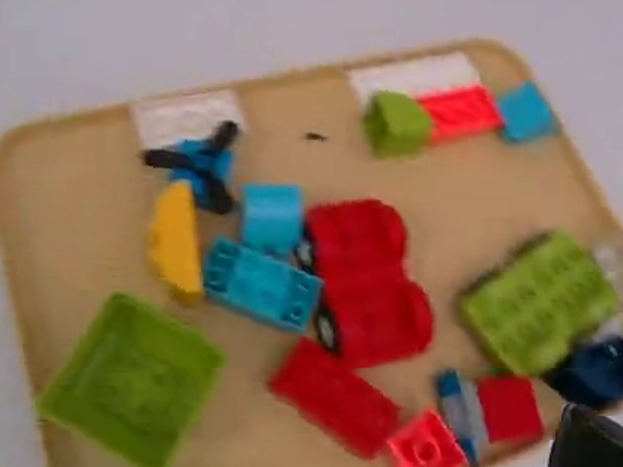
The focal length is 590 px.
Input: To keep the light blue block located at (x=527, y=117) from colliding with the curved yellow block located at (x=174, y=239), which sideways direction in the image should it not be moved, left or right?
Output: left
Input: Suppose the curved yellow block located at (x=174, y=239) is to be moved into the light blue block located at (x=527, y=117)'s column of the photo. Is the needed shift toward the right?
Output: yes
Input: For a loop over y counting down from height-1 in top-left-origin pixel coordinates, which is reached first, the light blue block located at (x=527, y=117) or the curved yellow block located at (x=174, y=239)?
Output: the curved yellow block
